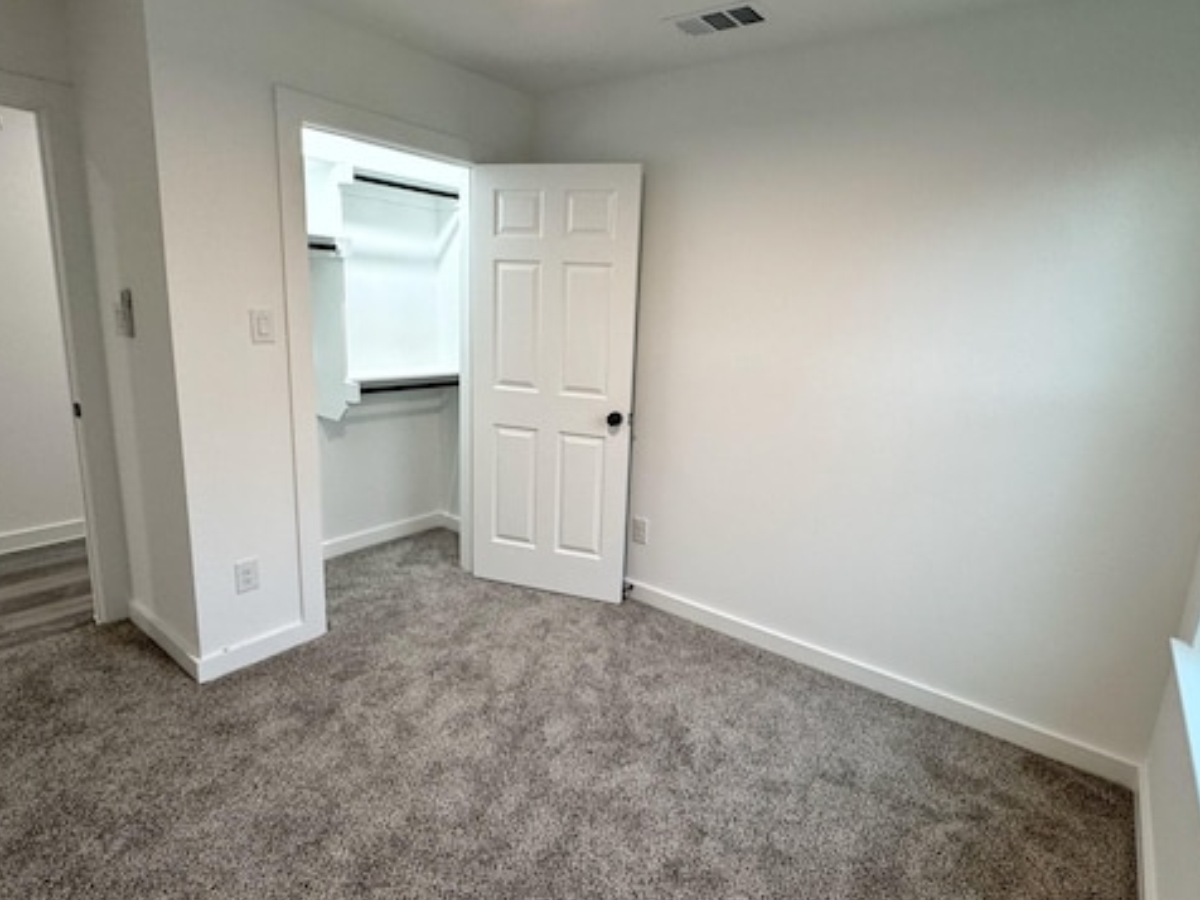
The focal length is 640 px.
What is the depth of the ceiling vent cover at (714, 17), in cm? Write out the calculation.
Edges: (678, 30), (761, 11)
Real span ~ 28.7 cm
Span in pixels = sqrt((761 - 678)**2 + (30 - 11)**2) = 85 px
Distance from the camera = focal length * real span / span in pixels = 640 * 28.7 / 85 = 216.1 cm
